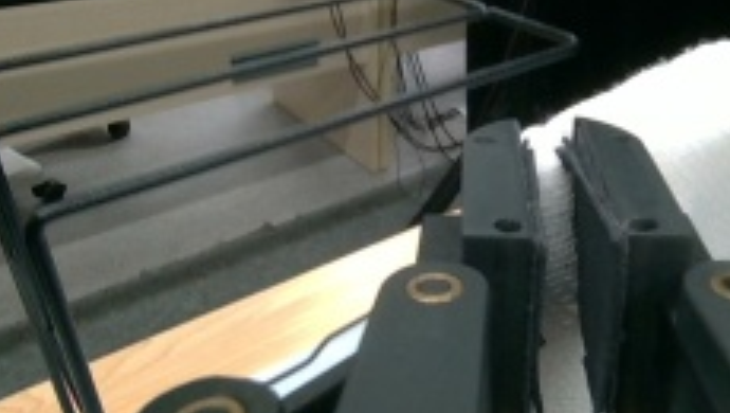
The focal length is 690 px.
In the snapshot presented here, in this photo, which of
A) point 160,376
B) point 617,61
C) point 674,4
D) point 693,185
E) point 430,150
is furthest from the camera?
point 430,150

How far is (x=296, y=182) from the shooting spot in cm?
185.1

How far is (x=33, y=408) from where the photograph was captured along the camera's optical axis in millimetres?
495

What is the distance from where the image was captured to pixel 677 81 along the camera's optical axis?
123 millimetres

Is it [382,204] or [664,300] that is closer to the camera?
[664,300]

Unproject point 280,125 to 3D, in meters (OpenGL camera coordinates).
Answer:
(-0.241, 0.244, -2.102)

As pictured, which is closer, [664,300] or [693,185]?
[664,300]

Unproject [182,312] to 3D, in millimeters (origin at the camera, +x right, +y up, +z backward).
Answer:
(-351, -206, -1465)

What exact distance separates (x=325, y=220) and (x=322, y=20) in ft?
1.56

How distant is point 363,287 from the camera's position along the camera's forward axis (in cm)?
57.8

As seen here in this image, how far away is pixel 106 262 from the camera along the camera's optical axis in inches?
63.01

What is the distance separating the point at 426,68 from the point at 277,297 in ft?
5.04

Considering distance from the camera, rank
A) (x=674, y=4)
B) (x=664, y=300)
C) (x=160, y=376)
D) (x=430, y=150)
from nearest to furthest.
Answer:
(x=664, y=300) < (x=160, y=376) < (x=674, y=4) < (x=430, y=150)

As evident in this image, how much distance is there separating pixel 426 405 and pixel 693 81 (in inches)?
3.77

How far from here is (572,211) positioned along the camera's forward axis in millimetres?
94

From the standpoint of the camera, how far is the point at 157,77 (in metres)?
1.45

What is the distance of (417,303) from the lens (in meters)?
0.07

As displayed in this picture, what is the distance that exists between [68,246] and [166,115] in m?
0.62

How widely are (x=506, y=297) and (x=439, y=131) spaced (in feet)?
6.50

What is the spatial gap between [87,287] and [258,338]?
3.634 feet

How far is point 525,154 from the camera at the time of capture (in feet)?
0.32

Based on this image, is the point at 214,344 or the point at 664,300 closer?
the point at 664,300

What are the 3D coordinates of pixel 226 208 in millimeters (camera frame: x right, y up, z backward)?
(-327, 1, -1765)
